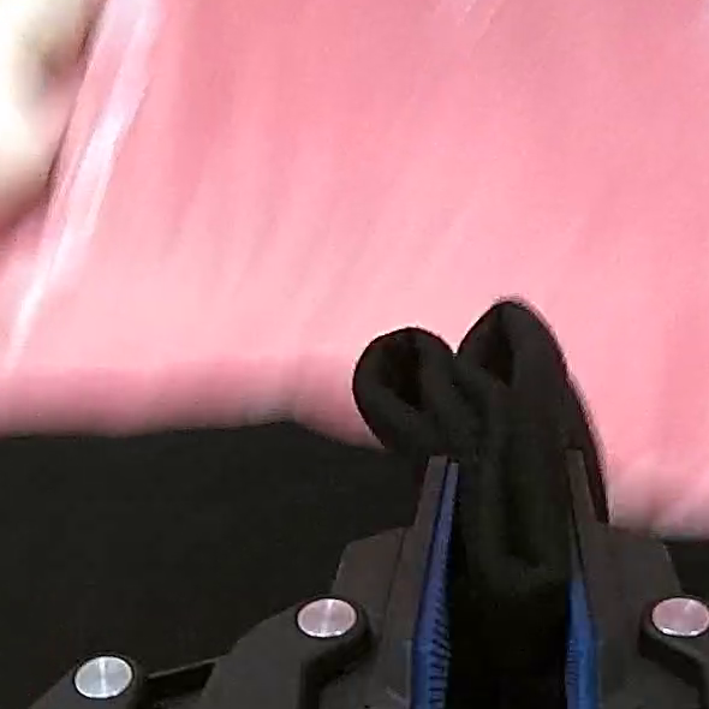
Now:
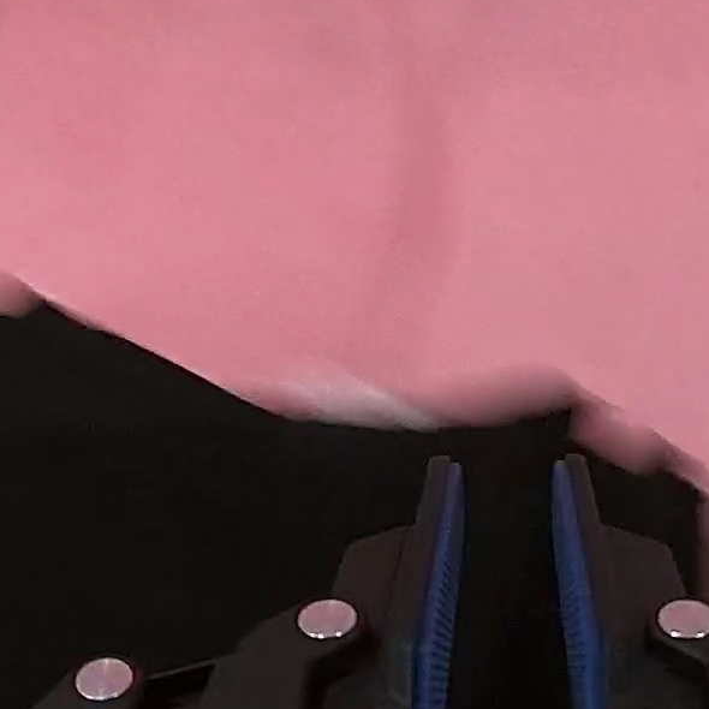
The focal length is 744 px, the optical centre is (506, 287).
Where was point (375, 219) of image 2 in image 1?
[642, 313]
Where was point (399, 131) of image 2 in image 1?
[652, 237]
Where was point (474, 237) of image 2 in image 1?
out of view
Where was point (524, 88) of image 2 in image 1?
out of view
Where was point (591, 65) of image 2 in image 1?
out of view
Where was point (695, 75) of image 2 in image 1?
out of view
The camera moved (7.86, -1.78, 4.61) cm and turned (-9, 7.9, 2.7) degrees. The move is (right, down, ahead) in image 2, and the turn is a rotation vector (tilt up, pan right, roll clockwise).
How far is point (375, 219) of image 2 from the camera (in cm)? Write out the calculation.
Same point in image 1: (642, 313)
Lens distortion: small
Corrected for the turn = (642, 313) rotated by (9, -7.9, -2.7) degrees = (537, 192)
Shift in x = 537 - 375 = 162 px
Pixels from centre = 537 - 506 = 31 px
Depth = (focal length × move right - pixels from centre × move ahead) / shift = (744 × 7.86 - 31 × 4.61) / 162 = (5847.84 - 142.91) / 162 = 5704.93 / 162 = 35.2 cm
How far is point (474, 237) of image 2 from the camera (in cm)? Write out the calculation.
Same point in image 1: out of view, so can't triangulate
Depth ≈ 31.5 cm
